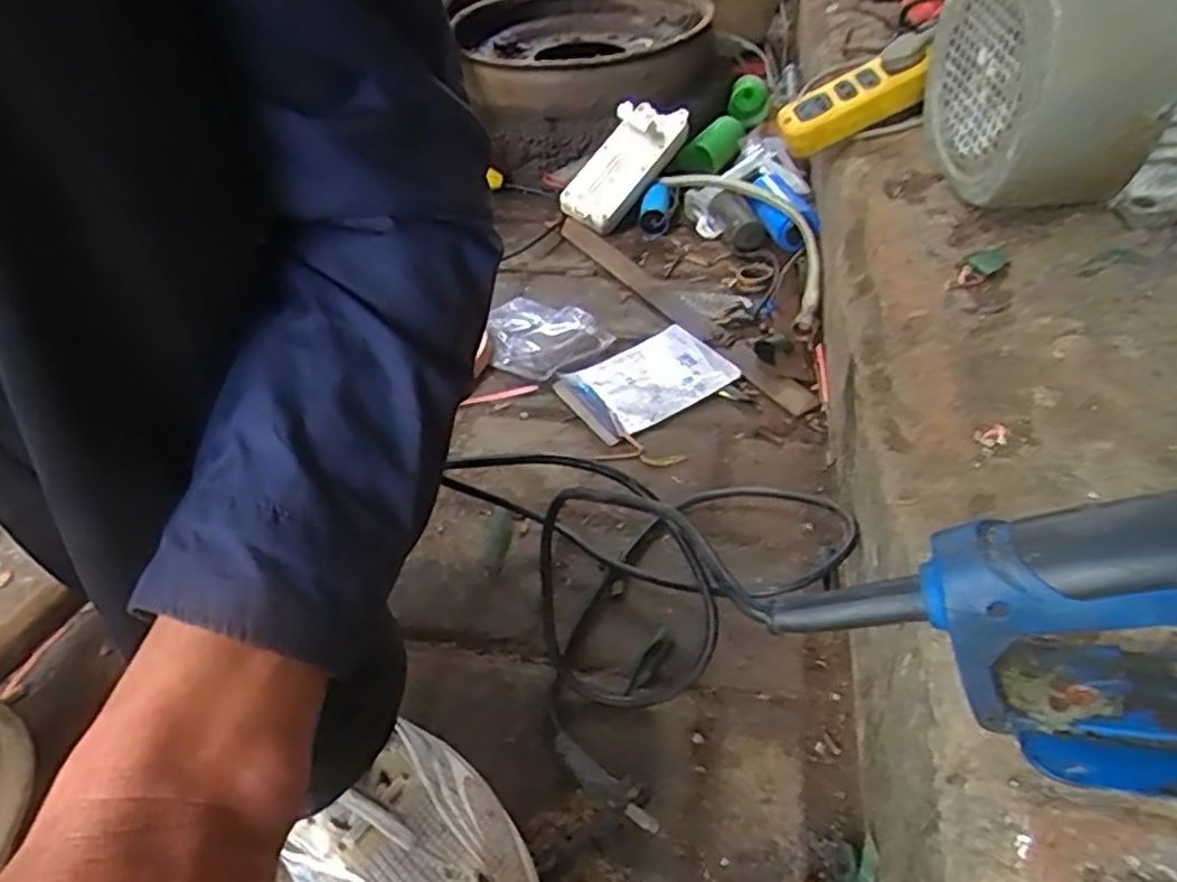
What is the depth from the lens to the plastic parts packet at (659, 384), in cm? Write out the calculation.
Opposite edges: (576, 415), (712, 349)
Actual size parallel to the image plane ≈ 14.1 cm
Apparent size = √((712 − 576)² + (415 − 349)²) = 151 px
Focal length ≈ 750 px
Depth = focal length × actual size ÷ apparent size = 750 × 14.1 ÷ 151 = 70.0 cm
